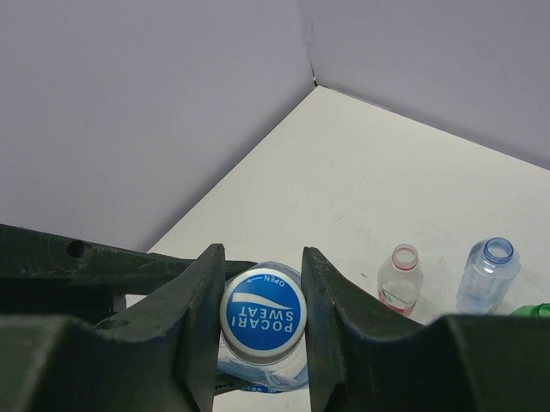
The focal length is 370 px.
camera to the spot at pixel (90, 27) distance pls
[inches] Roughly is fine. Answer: approx. 21 in
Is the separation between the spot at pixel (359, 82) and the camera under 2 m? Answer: yes
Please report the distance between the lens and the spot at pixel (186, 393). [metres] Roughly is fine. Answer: approx. 0.08 m
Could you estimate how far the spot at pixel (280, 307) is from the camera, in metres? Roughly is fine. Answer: approx. 0.12 m
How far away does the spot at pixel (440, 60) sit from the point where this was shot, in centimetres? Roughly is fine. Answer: approx. 65 cm
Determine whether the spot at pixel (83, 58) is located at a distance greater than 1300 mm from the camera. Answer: no
